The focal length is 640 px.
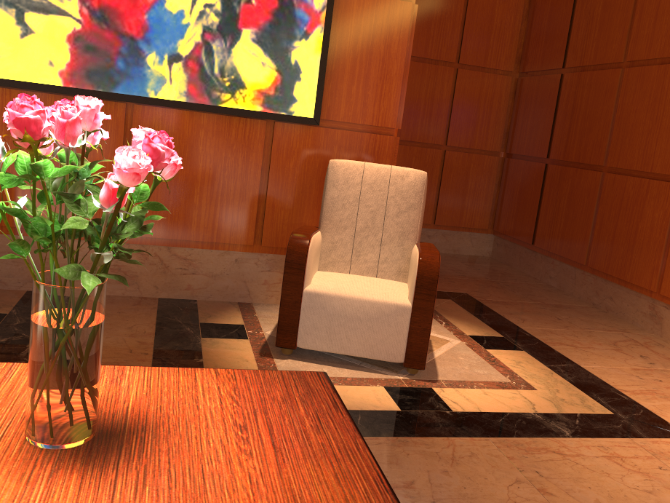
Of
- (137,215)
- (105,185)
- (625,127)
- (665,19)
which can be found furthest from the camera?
(625,127)

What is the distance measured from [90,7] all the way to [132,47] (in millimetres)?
287

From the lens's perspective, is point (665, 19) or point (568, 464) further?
point (665, 19)

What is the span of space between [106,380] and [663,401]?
2.84 metres

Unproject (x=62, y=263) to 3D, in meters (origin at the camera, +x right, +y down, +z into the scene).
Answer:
(-1.57, 0.07, 3.70)

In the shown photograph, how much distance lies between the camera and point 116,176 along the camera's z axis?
93 centimetres

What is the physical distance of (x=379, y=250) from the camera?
136 inches

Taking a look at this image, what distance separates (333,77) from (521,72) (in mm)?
3246

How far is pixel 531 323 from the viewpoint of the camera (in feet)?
14.3

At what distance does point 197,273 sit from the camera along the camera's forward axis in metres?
3.89

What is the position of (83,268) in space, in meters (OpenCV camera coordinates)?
(-0.39, 0.03, 1.00)

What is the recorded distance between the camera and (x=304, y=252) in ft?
10.1

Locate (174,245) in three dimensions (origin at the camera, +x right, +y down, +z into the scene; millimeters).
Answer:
(-948, -35, 3810)

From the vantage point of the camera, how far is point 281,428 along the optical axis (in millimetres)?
1285

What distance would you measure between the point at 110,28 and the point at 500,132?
421 centimetres

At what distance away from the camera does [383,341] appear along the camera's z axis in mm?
3107

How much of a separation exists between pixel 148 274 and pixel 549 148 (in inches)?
150

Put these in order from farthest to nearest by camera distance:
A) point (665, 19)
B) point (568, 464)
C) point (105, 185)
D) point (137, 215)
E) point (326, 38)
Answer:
point (665, 19) > point (326, 38) > point (568, 464) > point (137, 215) > point (105, 185)

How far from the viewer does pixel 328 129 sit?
386 centimetres

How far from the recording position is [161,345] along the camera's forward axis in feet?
10.2

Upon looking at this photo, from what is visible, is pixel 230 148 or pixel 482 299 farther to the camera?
pixel 482 299

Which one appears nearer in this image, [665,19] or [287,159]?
[287,159]

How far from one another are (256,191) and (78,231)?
8.81 ft
